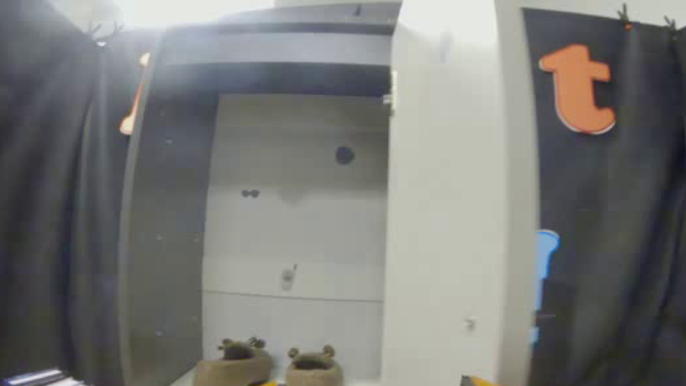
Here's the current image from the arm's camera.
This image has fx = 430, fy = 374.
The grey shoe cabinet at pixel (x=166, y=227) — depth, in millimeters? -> 623 mm
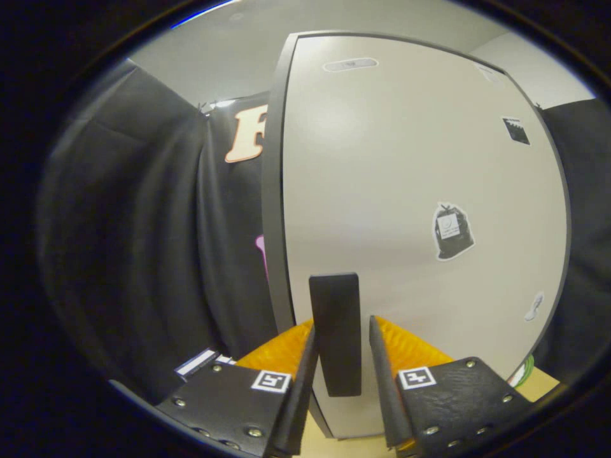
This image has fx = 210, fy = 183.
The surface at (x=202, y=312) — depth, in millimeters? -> 734 mm
